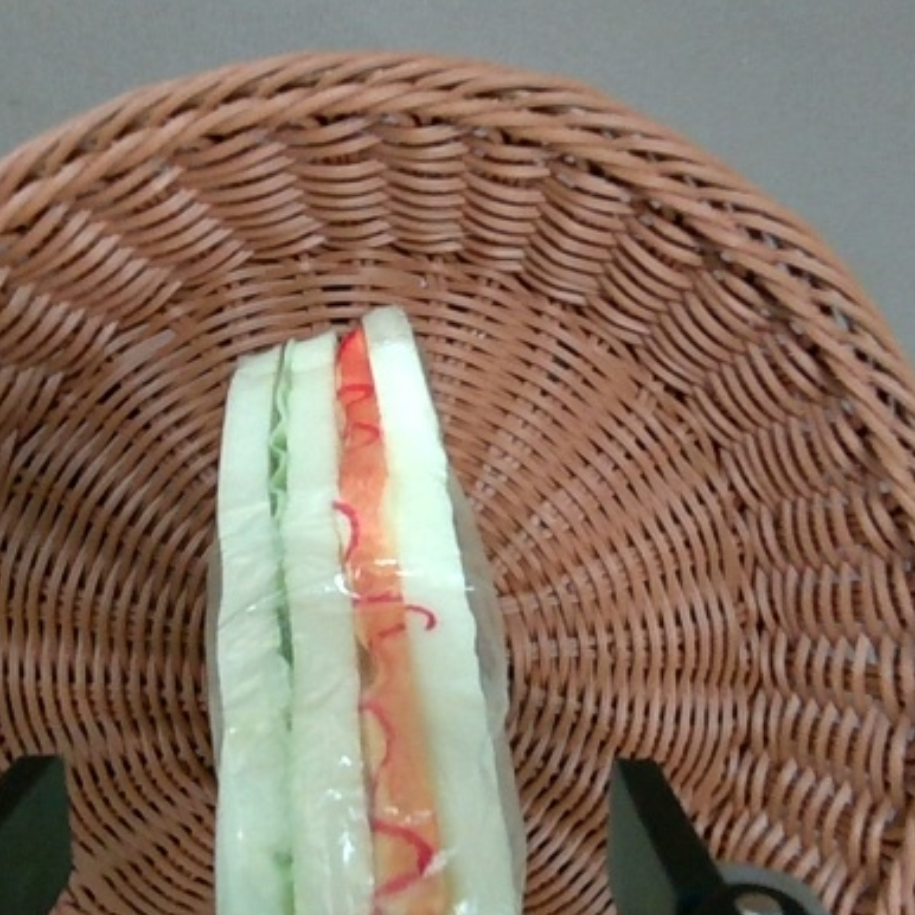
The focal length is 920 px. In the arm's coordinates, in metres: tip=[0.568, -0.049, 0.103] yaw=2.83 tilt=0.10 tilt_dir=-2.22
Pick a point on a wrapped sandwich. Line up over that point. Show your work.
Wrapped sandwich: at (359, 693)
Spot straight below the gripper: (346, 773)
Gap right in the image: about 0.003 m
Gap up in the image: about 0.015 m
Image right, in the arm's axes = (cos(yaw), sin(yaw)) = (cos(2.83), sin(2.83)) = (-0.952, 0.307)
Image up, in the arm's axes = (-sin(yaw), cos(yaw)) = (-0.307, -0.952)
Move = gap right * image right + gap up * image up = 0.003 * (-0.952, 0.307) + 0.015 * (-0.307, -0.952) = (-0.007, -0.013) m
New position = tip + move = (0.568, -0.049) + (-0.007, -0.013) = (0.561, -0.062) m
Distance to move = sqrt((-0.007)^2 + (-0.013)^2) = 0.015 m
Lined up to begin with (within 0.02 m)? 0.015 < 0.02, so yes
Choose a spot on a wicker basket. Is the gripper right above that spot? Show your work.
Wicker basket: at (726, 458)
Spot straight below the gripper: (346, 773)
Gap right in the image: about 0.101 m
Gap up in the image: about 0.051 m
Image right, in the arm's axes = (cos(yaw), sin(yaw)) = (cos(2.83), sin(2.83)) = (-0.952, 0.307)
Image up, in the arm's axes = (-sin(yaw), cos(yaw)) = (-0.307, -0.952)
Move = gap right * image right + gap up * image up = 0.101 * (-0.952, 0.307) + 0.051 * (-0.307, -0.952) = (-0.112, -0.018) m
New position = tip + move = (0.568, -0.049) + (-0.112, -0.018) = (0.456, -0.067) m
Distance to move = sqrt((-0.112)^2 + (-0.018)^2) = 0.113 m
Lined up (within 0.02 m)? 0.113 >= 0.02, so no
